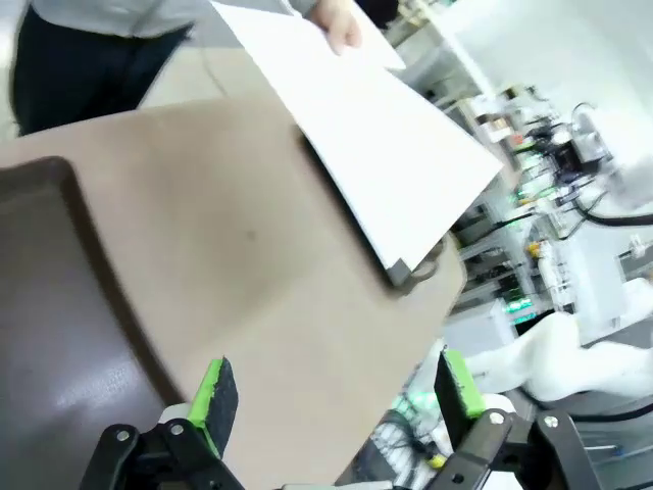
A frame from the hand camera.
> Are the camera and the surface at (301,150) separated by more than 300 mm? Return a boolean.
true
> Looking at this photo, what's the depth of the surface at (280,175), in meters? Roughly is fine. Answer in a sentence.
The distance from the camera to the surface at (280,175) is 0.61 m.
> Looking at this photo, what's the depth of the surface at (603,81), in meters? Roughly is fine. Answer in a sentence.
The z-distance from the camera to the surface at (603,81) is 3.12 m.
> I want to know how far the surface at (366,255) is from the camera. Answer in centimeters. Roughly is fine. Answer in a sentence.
The distance between the lens and the surface at (366,255) is 69 cm.
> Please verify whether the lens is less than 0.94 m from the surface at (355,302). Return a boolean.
true
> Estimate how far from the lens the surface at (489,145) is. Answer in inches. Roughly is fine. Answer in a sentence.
Along the camera's viewing axis, the surface at (489,145) is 74 in out.
